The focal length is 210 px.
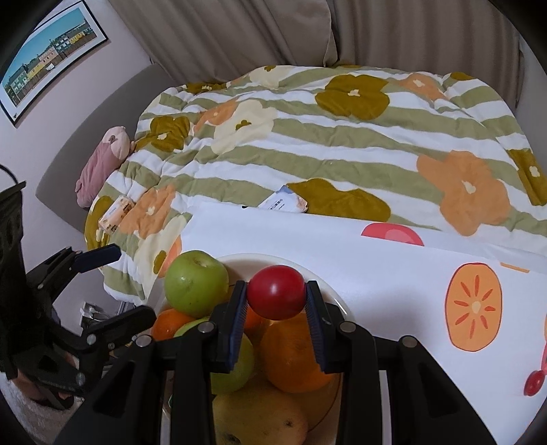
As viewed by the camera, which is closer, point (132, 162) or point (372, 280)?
point (372, 280)

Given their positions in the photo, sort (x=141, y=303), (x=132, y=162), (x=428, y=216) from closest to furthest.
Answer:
(x=428, y=216), (x=141, y=303), (x=132, y=162)

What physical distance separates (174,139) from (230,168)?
384 mm

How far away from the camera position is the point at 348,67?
27.01 inches

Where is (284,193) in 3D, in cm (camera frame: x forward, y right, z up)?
(46.4, 2.4, 9.0)

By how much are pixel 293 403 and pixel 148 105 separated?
127.4 cm

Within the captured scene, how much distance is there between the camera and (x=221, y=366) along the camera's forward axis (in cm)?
6.3

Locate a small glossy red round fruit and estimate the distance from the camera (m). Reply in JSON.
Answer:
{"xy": [275, 292], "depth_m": 0.103}

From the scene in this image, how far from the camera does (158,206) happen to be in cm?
62.9

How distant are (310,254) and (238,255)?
68mm

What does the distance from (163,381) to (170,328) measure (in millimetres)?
91

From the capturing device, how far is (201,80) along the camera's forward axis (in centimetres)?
103.3

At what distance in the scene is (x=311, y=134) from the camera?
538 mm

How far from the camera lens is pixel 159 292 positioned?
0.734 feet

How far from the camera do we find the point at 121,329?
0.300ft

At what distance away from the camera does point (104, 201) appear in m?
0.64

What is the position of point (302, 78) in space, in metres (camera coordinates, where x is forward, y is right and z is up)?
(0.688, 0.117, 0.642)

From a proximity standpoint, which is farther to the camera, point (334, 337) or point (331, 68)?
point (331, 68)
